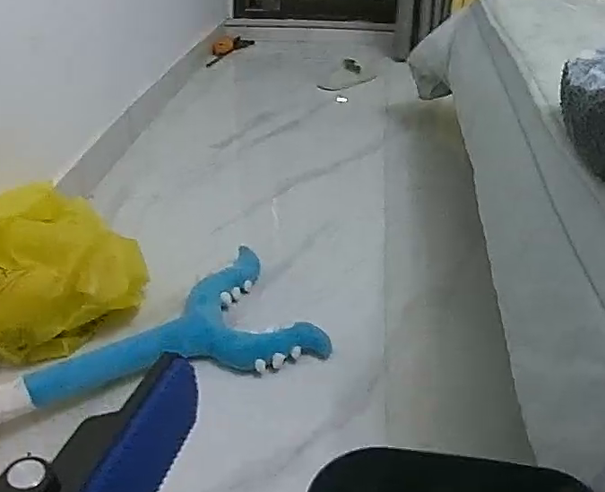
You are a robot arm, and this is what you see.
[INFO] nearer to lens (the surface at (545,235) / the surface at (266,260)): the surface at (545,235)
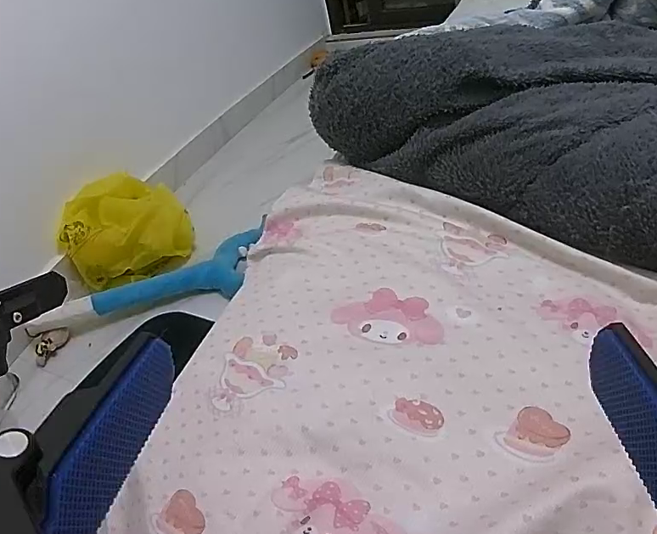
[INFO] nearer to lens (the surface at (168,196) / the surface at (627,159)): the surface at (627,159)
